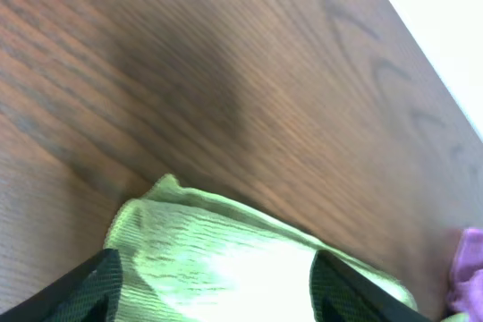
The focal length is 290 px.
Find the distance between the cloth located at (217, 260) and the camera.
That's 193 mm.
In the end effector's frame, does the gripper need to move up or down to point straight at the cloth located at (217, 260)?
Move the gripper down.
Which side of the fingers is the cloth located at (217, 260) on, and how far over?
4 mm right, approximately.
